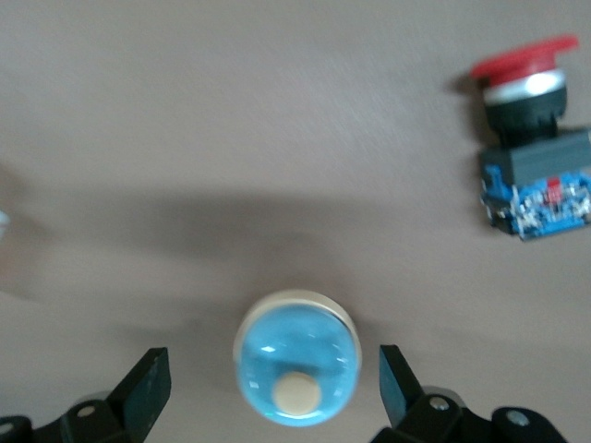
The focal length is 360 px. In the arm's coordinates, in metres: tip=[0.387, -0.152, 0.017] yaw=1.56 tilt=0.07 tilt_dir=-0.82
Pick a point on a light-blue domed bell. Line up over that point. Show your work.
Light-blue domed bell: pixel (295, 369)
Spot straight below the gripper: (273, 352)
Offset right in the image ~ 0.010 m
Offset up in the image ~ -0.005 m
Image right, in the arm's axes = (cos(yaw), sin(yaw)) = (cos(1.56), sin(1.56)) = (0.011, 1.000)
Image up, in the arm's axes = (-sin(yaw), cos(yaw)) = (-1.000, 0.011)
Move = offset right * image right + offset up * image up = 0.010 * (0.011, 1.000) + (-0.005) * (-1.000, 0.011) = (0.005, 0.010) m
Goal = tip + move = (0.387, -0.152) + (0.005, 0.010) = (0.392, -0.142) m
Length of the move = sqrt(0.005**2 + 0.010**2) = 0.011 m
Already lined up (within 0.02 m)? 0.011 < 0.02, so yes
